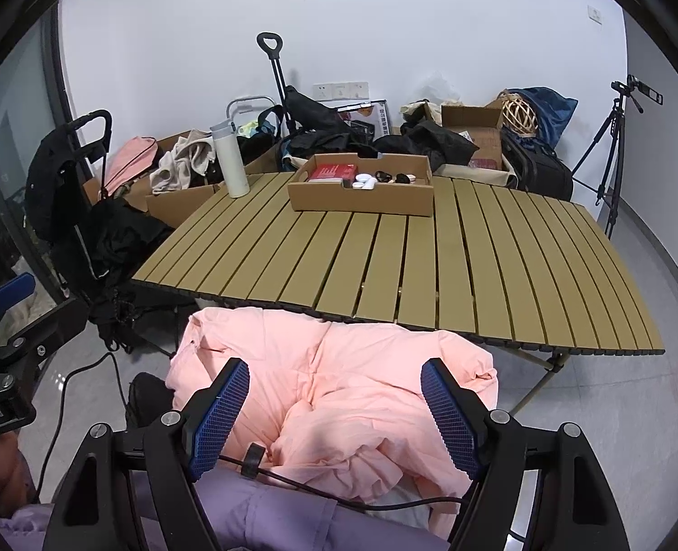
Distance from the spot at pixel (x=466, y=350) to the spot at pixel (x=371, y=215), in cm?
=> 36.2
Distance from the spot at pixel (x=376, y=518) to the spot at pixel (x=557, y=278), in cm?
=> 48.3
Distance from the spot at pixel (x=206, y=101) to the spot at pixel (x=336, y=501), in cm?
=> 165.4
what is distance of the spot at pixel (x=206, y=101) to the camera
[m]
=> 1.158
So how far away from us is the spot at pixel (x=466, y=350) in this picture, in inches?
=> 12.0
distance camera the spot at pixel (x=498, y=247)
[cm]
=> 47.2
